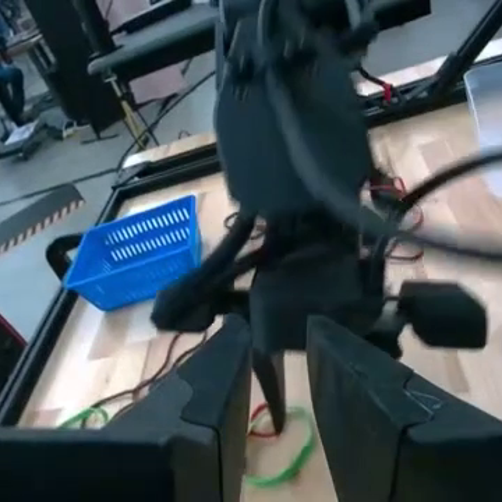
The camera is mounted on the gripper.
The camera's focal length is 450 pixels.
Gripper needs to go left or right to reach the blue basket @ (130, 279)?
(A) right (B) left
B
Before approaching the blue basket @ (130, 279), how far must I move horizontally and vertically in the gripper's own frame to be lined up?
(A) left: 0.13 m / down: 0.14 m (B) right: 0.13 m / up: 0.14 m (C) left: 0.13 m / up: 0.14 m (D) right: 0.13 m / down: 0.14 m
A
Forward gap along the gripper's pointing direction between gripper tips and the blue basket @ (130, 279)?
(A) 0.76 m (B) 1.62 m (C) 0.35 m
C
